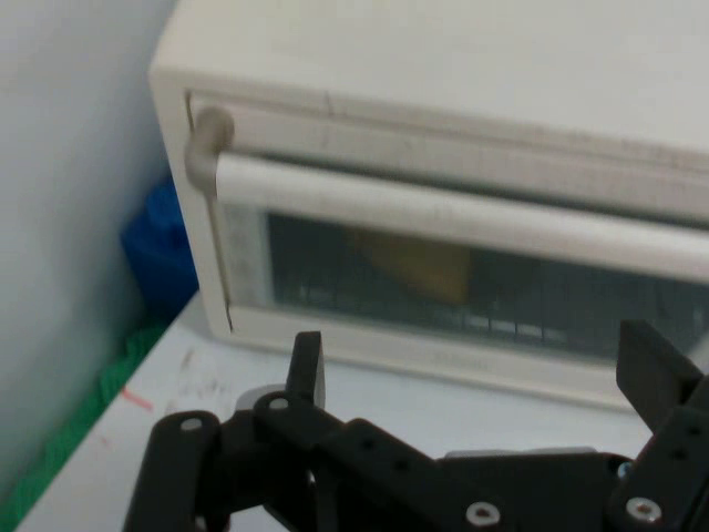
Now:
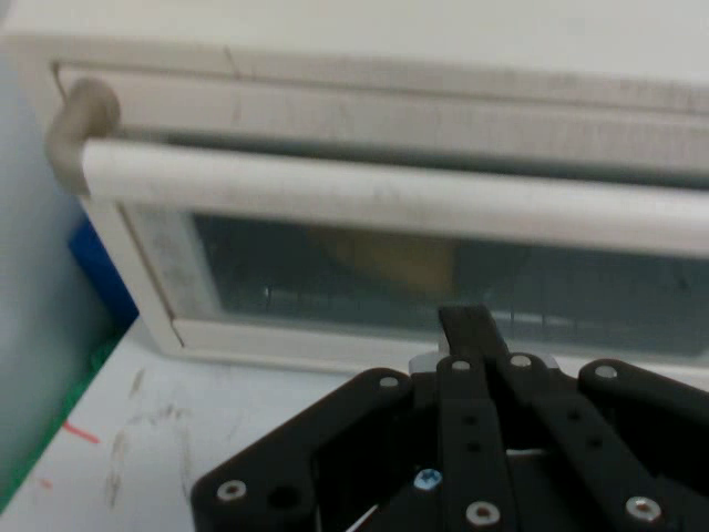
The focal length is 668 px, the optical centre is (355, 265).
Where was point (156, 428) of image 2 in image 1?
[202, 400]
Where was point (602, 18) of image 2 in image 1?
[611, 91]
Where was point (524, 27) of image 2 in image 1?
[552, 93]
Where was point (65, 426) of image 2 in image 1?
[123, 392]
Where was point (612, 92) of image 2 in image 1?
[615, 148]
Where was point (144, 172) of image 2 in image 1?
[261, 182]
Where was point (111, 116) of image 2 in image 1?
[228, 137]
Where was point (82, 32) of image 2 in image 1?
[217, 72]
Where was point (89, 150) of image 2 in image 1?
[221, 161]
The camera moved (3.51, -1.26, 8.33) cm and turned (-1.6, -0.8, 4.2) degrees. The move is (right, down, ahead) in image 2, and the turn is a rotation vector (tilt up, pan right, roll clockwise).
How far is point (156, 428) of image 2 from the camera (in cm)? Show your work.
Same point in image 1: (202, 400)
Lens distortion: small
Without the rotation = (202, 400) rotated by (1.6, 0.8, -4.2) degrees = (222, 391)
Shift in x = 222 - 156 = 66 px
Pixels from centre = 222 - 355 = -133 px
Depth = (focal length × move right - pixels from centre × move ahead) / shift = (668 × 3.51 - (-133) × 8.33) / 66 = (2344.68 - (-1107.89)) / 66 = 3452.57 / 66 = 52.3 cm
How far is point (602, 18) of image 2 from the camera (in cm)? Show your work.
Same point in image 1: (611, 91)
Lens distortion: small
Without the rotation = (611, 91) rotated by (1.6, 0.8, -4.2) degrees = (610, 51)
Shift in y = 51 - 18 = 33 px
Pixels from centre = 51 - 265 = -214 px
Depth = (focal length × move down - pixels from centre × move ahead) / shift = (668 × (-1.26) - (-214) × 8.33) / 33 = (-841.68 - (-1782.62)) / 33 = 940.94 / 33 = 28.5 cm
